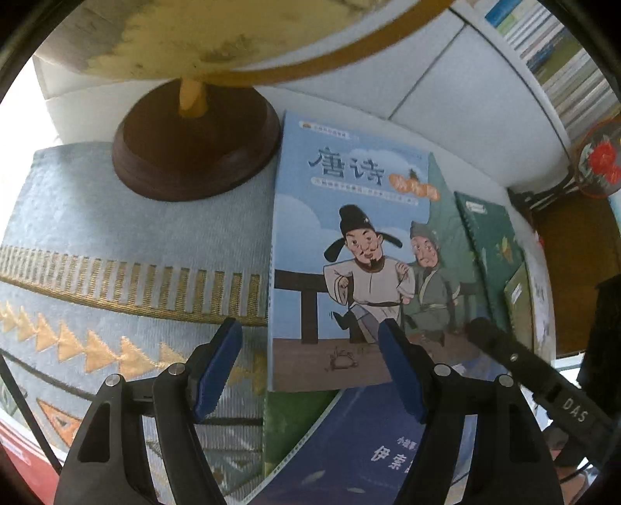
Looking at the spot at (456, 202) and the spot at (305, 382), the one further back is the spot at (456, 202).
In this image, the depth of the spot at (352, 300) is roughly 0.132 meters.
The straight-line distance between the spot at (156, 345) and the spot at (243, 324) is 0.053 meters.
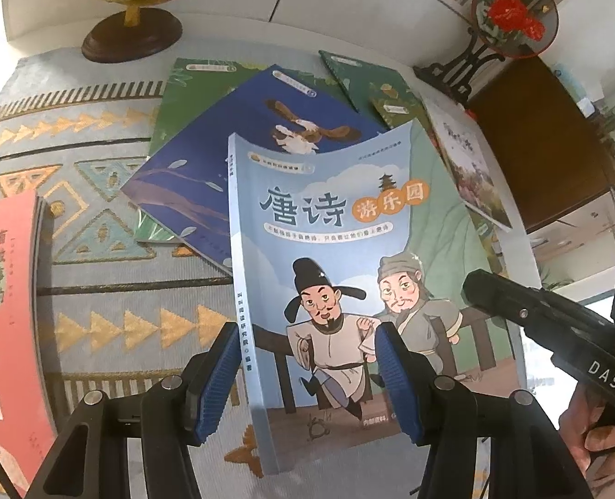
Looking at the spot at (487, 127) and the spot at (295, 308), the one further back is the spot at (487, 127).
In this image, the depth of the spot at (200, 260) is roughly 0.191 meters.
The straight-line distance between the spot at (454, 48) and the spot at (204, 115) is 0.531 meters.
